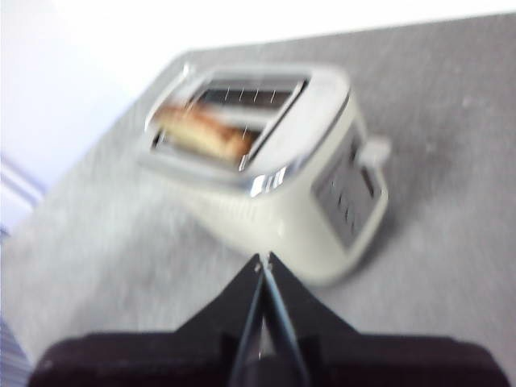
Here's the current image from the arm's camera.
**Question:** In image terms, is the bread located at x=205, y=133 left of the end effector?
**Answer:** Yes.

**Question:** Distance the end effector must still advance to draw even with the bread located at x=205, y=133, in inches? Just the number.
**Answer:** 9

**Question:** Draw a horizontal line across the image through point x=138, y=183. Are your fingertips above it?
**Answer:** No.

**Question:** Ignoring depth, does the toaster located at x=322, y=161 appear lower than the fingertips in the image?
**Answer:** No.

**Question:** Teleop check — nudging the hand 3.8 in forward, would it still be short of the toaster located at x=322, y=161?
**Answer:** Yes.

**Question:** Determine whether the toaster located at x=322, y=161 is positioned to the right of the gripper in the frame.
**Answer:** Yes.

